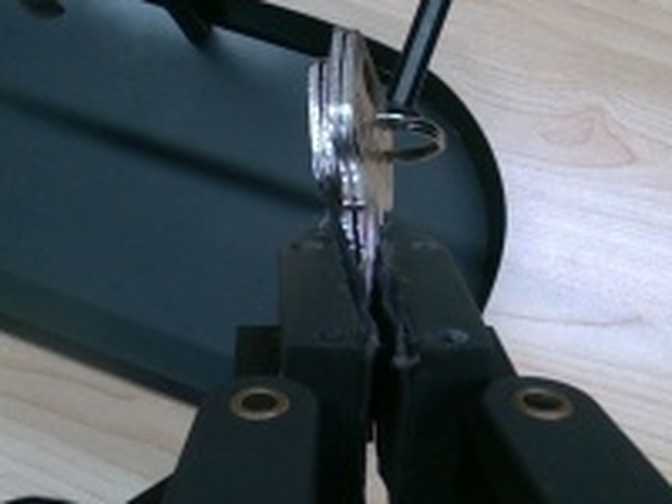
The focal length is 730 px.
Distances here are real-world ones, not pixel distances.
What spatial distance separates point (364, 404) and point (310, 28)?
0.243m

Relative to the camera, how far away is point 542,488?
0.063m

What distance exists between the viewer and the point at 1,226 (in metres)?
0.300

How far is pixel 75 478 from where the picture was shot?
0.292 metres

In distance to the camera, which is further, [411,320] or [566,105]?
[566,105]

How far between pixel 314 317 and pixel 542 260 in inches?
8.82

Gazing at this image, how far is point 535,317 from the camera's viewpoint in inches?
11.51

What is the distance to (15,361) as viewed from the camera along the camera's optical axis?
29.6cm

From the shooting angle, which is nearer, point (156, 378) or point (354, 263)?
point (354, 263)

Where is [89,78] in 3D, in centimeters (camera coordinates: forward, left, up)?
(30.3, 10.5, 7.3)

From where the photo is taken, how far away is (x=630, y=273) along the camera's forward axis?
0.293m

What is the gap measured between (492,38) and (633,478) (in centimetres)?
26.1

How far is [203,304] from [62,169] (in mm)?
83

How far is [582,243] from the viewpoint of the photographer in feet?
0.965

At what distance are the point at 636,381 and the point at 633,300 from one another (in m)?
0.031

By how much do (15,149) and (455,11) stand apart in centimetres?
19.3

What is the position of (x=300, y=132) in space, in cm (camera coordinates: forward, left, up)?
(30.0, 1.5, 4.9)

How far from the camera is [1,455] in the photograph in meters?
0.293

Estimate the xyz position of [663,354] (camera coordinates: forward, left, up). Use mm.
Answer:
(290, -127, -40)

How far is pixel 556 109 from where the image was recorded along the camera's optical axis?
0.977 ft

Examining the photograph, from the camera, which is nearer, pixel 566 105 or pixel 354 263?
pixel 354 263
